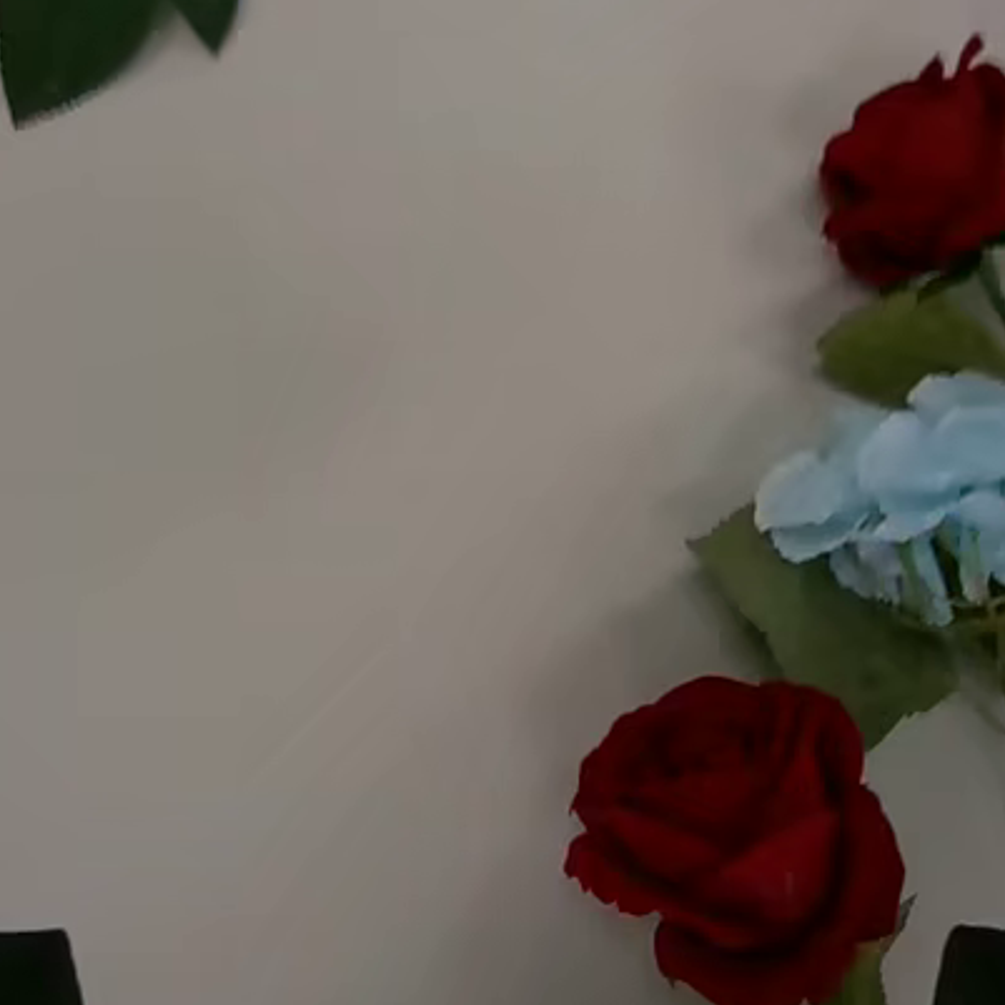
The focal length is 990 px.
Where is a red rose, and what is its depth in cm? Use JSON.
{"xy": [748, 835], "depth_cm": 24.4}
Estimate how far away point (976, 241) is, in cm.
33.9
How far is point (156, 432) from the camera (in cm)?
28.5
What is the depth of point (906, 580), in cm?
30.5
